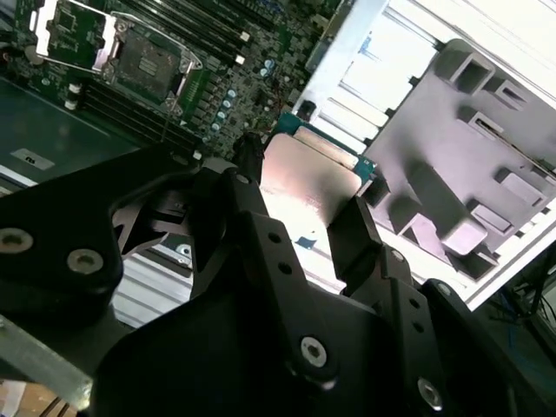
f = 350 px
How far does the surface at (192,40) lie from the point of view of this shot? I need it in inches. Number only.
13.7

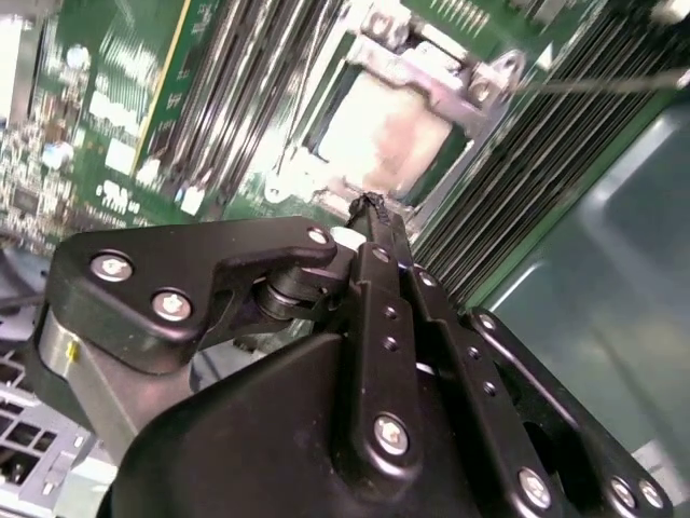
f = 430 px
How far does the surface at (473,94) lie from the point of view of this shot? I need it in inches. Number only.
6.5

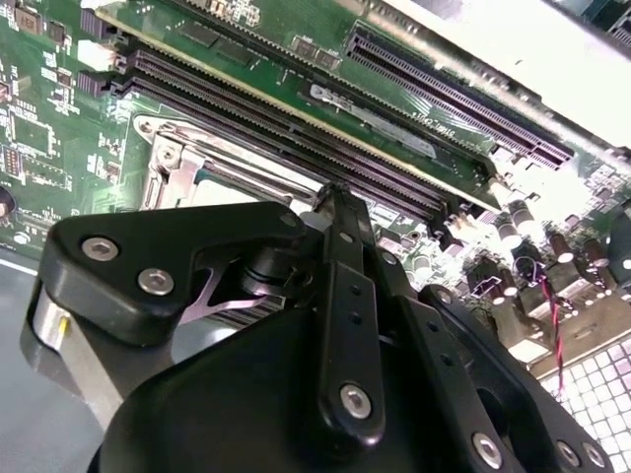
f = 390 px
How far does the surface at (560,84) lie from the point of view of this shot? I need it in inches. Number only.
2.6

